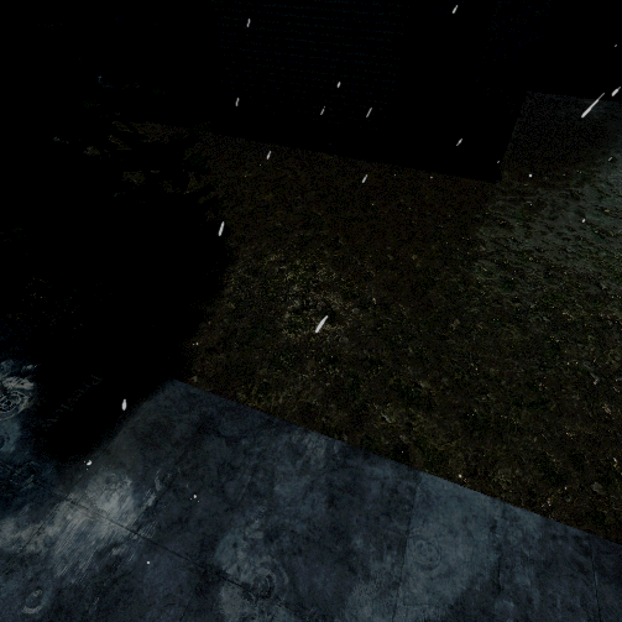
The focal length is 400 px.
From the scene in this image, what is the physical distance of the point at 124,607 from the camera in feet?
8.56

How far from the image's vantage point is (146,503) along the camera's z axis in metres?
3.06

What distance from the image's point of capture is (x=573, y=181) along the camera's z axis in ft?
26.1

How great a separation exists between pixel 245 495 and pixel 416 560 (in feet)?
4.32

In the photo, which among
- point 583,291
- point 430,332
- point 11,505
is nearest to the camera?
point 11,505

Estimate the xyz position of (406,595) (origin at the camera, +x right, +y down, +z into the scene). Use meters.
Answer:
(0.63, 1.88, 2.72)

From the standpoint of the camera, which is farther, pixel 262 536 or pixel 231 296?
pixel 231 296

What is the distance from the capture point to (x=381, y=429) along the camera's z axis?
376 centimetres

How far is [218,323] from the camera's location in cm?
468

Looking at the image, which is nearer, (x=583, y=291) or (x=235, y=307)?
(x=235, y=307)

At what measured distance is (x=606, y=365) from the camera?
4431mm

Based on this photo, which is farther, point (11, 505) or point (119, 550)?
point (11, 505)

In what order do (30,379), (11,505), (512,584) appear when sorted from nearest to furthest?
(512,584), (11,505), (30,379)

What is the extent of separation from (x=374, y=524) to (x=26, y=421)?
3.09 metres

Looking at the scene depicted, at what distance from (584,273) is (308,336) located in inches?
163

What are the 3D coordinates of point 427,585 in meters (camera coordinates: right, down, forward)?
(0.78, 1.85, 2.76)

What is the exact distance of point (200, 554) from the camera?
9.32 feet

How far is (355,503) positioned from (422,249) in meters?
3.97

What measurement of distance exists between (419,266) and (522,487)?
10.1 feet

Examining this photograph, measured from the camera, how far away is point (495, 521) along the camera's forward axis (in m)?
3.08

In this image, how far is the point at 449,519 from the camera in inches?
121

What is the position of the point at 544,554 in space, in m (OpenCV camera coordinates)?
(1.67, 1.73, 2.93)

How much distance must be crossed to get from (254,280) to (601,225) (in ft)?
19.4
